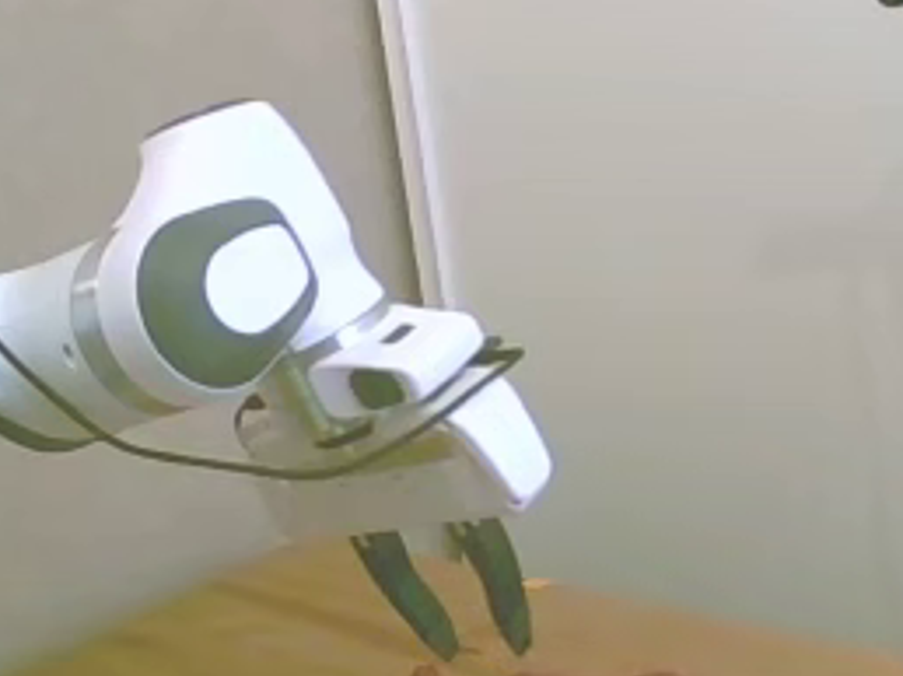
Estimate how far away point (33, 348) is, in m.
0.69
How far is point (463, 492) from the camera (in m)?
0.76
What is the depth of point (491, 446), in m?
0.73
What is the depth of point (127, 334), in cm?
65.1
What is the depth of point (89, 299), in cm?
66.2
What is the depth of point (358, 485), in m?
0.81
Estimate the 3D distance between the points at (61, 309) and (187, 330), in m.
0.07
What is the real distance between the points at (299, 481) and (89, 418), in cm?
16.1
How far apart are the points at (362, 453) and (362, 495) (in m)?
0.03
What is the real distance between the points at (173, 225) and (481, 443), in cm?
19.1
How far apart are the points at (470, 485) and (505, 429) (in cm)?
4.0
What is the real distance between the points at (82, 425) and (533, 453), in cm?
23.3
